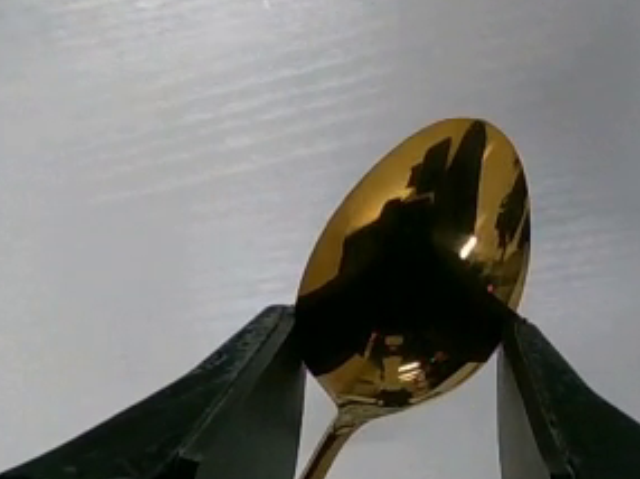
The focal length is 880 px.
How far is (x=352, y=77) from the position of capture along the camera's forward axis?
24.7 cm

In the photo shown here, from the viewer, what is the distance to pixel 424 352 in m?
0.14

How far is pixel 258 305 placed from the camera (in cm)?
28.0

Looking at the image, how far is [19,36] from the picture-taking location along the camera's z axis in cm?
25.7

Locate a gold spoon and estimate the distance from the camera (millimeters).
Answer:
(412,260), 141 millimeters

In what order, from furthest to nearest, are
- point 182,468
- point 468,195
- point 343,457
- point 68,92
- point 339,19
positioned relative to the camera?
point 343,457
point 68,92
point 339,19
point 468,195
point 182,468

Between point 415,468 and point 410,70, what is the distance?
136 millimetres

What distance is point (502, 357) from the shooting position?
124mm

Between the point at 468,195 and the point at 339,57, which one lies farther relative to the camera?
the point at 339,57

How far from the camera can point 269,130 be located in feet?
0.84

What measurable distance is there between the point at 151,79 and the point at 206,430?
0.18 m

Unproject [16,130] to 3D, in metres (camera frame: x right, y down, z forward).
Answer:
(-0.087, -0.032, 0.268)

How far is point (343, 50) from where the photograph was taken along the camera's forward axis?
0.800 feet

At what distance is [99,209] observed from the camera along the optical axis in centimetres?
27.5

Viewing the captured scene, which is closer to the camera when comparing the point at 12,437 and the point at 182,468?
the point at 182,468

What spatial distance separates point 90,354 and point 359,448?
0.305 ft

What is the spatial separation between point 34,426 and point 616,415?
0.26 meters

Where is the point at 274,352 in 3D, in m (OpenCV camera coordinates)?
(-0.006, 0.016, 0.123)
